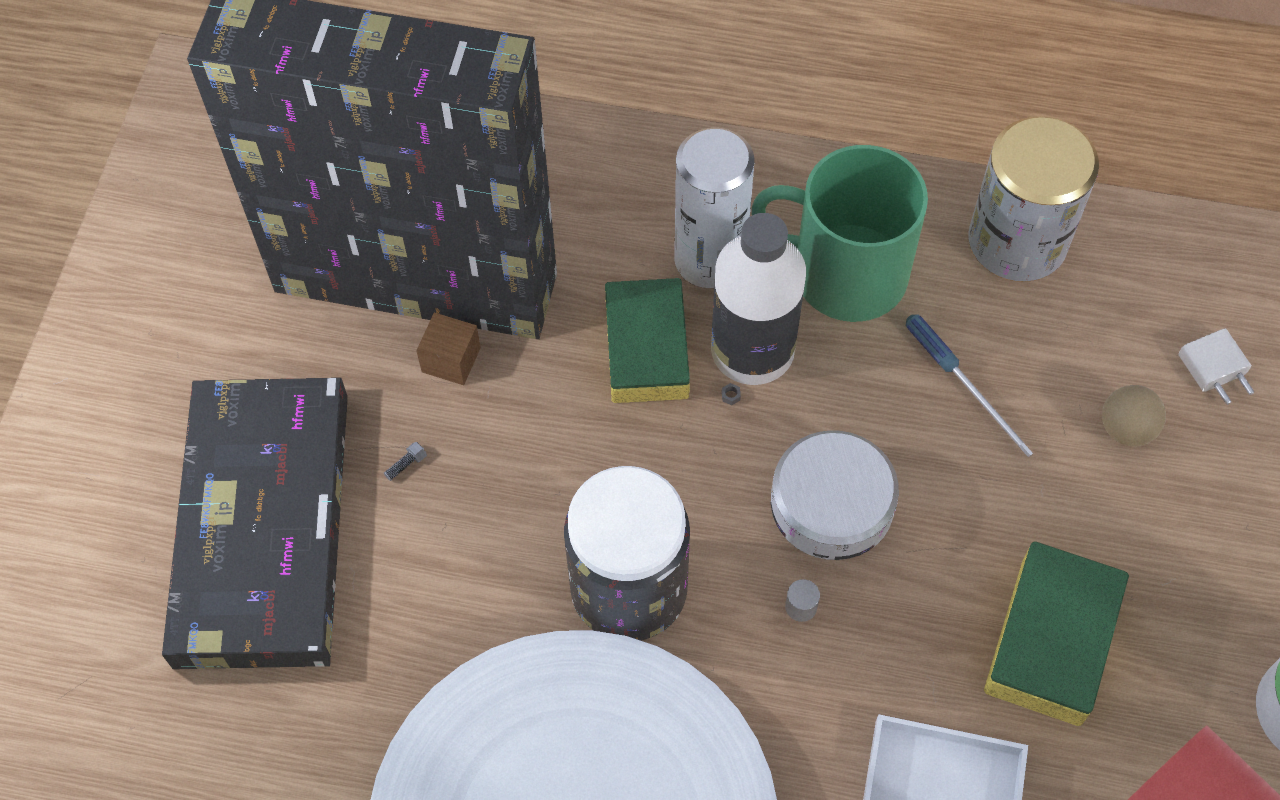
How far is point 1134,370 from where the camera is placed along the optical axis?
1263 mm

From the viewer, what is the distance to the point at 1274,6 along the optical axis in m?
2.325

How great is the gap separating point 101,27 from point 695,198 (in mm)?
1453

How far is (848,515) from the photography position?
3.855ft

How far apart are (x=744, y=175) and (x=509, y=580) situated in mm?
316

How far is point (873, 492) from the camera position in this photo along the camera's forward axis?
1.183 metres

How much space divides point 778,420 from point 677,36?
4.008 ft

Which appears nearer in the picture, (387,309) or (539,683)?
(539,683)

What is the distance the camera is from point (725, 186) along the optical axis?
1180mm

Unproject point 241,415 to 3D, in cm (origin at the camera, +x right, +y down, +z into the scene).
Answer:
(-27.6, 1.1, 121.8)

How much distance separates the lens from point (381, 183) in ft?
3.720

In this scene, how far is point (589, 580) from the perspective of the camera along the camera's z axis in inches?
42.85

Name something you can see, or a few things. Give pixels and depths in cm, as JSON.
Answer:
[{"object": "cube", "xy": [448, 348], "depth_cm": 123.8}, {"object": "box", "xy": [385, 158], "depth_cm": 110.7}]

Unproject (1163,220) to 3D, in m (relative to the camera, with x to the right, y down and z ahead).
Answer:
(0.393, -0.135, 1.321)

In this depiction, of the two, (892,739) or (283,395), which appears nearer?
(892,739)

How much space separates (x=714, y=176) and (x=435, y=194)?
18.9 cm

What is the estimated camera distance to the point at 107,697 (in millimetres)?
1158

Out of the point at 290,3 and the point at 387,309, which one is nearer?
the point at 290,3
